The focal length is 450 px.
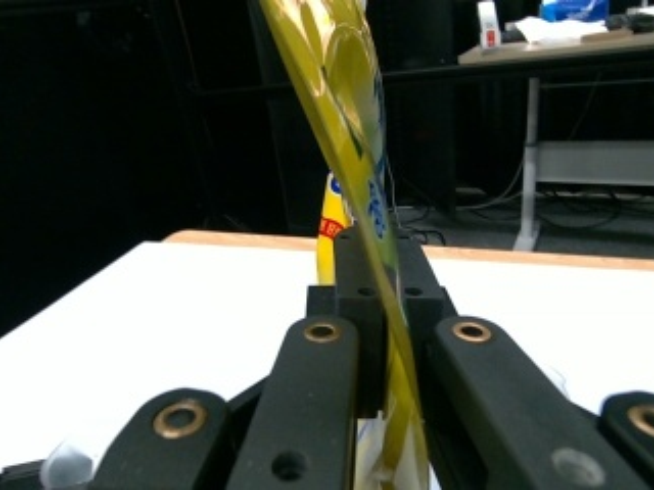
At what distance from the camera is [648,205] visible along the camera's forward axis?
1763 millimetres

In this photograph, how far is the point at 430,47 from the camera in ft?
4.744

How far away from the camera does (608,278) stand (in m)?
0.403

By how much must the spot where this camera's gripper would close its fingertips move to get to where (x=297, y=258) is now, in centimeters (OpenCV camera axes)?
(-4.6, 1.0, 42.9)

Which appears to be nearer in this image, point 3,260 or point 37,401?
point 37,401

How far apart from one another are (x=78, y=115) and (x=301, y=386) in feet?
4.624

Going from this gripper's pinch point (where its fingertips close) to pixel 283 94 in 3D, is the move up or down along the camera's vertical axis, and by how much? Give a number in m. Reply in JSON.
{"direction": "up", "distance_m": 0.443}

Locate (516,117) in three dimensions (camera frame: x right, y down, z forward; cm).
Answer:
(75.4, -51.0, 175.5)

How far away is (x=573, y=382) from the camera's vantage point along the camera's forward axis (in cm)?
31.0

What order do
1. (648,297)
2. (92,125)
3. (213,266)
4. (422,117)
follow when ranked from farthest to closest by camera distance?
(422,117) > (92,125) > (213,266) > (648,297)

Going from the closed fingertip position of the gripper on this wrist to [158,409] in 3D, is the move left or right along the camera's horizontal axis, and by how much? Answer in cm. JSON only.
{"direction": "left", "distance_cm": 3.2}

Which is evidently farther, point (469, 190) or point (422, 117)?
point (469, 190)

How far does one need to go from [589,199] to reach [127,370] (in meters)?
1.997

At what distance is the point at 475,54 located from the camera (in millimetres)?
1157

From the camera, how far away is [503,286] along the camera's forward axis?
420 mm

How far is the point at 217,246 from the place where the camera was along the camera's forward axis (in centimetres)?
61.6

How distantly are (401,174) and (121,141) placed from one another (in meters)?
1.095

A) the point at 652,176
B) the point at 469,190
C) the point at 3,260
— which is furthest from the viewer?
the point at 469,190

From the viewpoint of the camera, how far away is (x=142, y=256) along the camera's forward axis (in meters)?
0.625

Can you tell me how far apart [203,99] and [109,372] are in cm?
121.7

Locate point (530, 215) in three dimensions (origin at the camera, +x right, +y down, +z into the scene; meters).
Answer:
(0.736, -0.107, 1.594)

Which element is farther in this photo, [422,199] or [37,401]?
[422,199]

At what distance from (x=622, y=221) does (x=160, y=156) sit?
1722 mm

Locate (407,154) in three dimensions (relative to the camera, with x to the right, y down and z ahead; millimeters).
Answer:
(334, -376, 1832)

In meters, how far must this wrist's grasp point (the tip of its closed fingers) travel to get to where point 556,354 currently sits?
0.289

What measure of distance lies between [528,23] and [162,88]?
3.677 feet

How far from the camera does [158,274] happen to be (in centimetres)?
56.6
